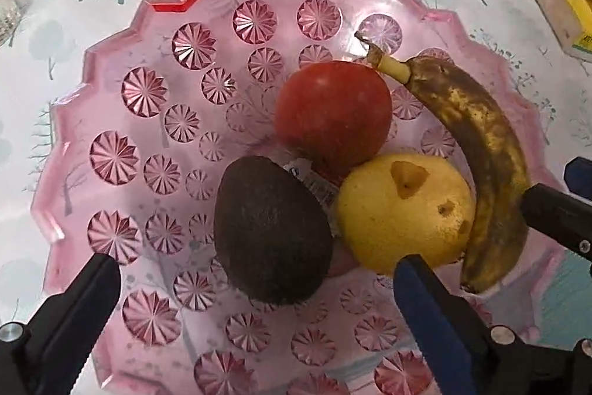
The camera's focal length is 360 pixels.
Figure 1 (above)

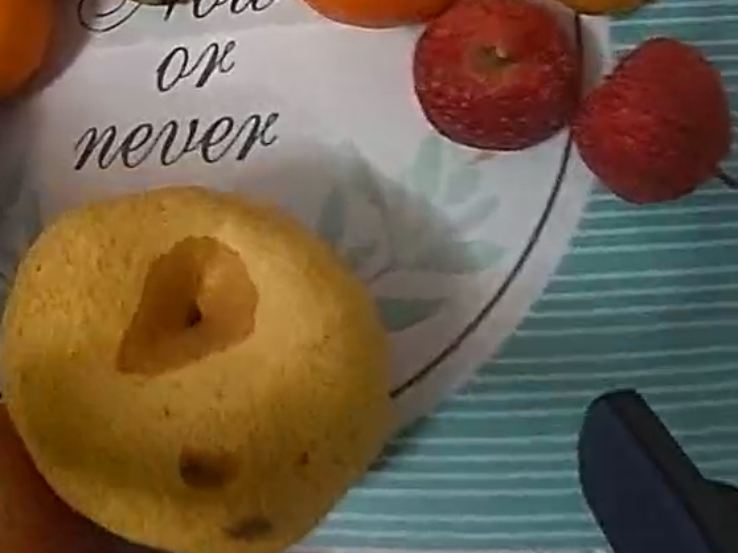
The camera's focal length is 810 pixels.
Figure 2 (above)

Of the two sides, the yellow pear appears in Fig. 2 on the left.
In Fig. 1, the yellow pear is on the right.
